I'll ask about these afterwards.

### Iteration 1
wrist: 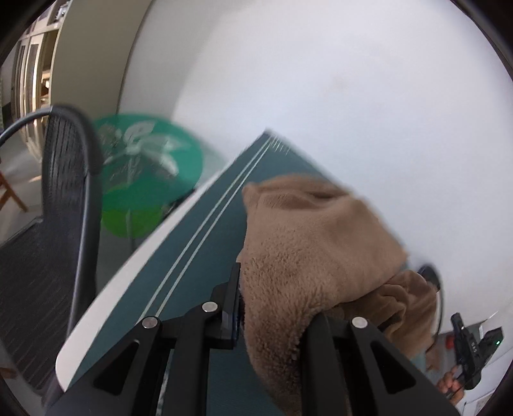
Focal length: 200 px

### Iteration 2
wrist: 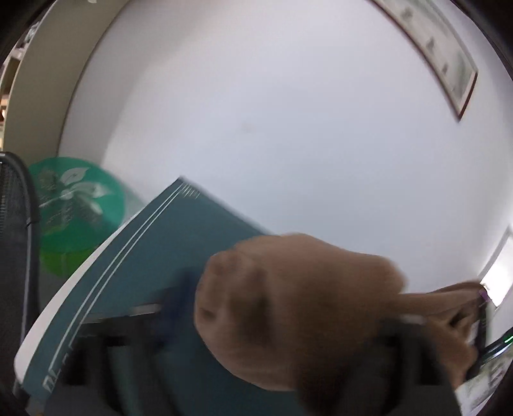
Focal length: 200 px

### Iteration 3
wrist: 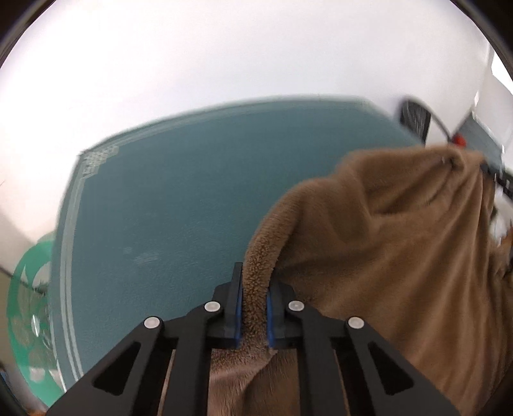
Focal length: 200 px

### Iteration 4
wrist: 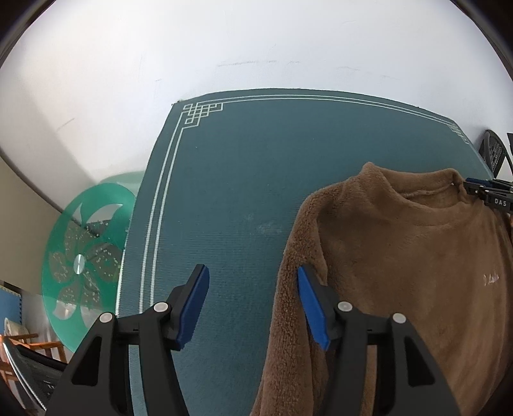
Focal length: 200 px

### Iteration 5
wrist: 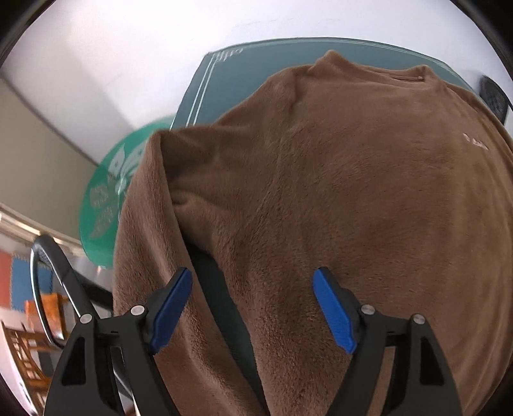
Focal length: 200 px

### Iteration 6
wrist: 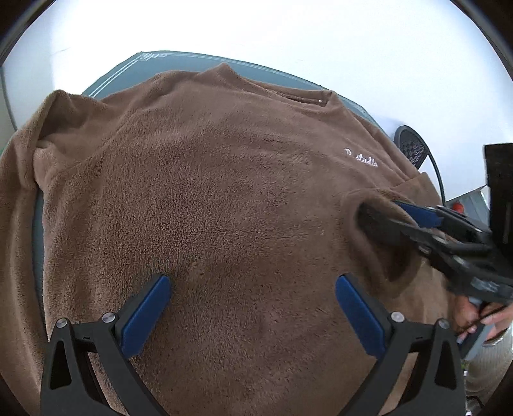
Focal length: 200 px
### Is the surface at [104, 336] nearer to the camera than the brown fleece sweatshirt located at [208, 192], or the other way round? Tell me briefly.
The surface at [104, 336], I think.

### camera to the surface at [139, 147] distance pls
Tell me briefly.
Estimated at 14.0 centimetres.

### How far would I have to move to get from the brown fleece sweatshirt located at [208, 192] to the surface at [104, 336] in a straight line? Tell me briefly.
Close to 11.4 centimetres.

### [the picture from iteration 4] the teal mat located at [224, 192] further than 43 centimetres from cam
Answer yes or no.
no

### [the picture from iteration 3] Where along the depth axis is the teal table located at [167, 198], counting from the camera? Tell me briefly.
Depth: 22.1 centimetres.

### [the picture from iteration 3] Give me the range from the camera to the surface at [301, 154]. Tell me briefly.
Around 28.3 centimetres.

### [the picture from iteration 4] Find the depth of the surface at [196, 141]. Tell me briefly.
It's roughly 24.5 centimetres from the lens.

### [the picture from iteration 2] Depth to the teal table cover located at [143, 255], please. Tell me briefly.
Looks like 36.8 centimetres.

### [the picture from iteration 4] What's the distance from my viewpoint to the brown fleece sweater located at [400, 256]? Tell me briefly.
About 14.4 centimetres.

